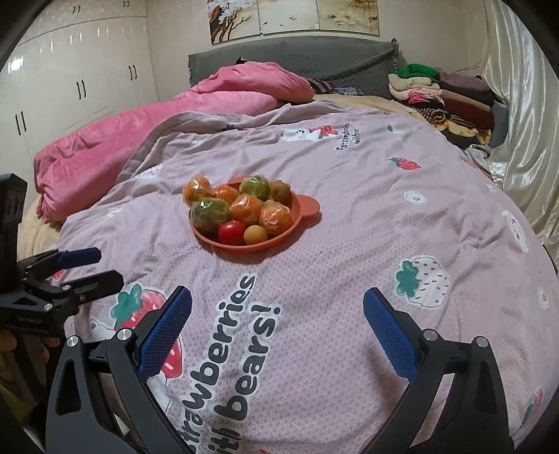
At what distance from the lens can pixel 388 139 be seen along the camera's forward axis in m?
0.470

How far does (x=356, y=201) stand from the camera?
266 mm

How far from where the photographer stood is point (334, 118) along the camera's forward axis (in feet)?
2.072

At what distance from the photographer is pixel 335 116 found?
643 mm

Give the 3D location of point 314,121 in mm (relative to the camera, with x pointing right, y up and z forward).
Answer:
(119, 346, 613)

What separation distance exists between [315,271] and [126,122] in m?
0.605

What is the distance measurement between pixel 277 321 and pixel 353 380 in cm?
7.9

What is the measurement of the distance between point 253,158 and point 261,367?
342 mm

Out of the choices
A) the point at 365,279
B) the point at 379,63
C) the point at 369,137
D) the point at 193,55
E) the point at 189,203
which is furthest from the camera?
the point at 193,55

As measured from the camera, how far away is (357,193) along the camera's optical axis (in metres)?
0.279

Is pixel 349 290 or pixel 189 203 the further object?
pixel 189 203

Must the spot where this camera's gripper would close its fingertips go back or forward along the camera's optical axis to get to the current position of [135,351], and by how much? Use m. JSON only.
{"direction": "back", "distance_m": 0.072}

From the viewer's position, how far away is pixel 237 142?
487 mm

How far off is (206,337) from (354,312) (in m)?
0.125

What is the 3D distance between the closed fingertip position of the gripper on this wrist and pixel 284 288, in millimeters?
61

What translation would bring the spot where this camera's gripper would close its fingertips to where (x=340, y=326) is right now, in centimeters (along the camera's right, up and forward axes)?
(5.0, -3.9, 2.3)

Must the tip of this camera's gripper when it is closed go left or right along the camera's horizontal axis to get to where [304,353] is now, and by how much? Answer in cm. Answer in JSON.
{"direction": "right", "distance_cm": 2.0}

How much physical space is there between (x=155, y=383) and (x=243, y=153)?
0.386m

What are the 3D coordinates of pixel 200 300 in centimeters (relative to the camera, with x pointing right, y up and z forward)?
(-7.3, -6.7, 18.8)

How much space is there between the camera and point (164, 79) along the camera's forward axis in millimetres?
1973

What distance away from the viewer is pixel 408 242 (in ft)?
0.655

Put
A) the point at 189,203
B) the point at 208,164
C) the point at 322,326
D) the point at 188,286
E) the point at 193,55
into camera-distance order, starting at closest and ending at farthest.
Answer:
the point at 322,326 → the point at 188,286 → the point at 189,203 → the point at 208,164 → the point at 193,55

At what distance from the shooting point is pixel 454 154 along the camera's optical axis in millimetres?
397

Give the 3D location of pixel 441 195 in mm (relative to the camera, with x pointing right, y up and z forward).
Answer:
(251, 54, 253)

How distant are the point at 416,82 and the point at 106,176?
73.38 inches

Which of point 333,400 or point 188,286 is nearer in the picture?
point 333,400
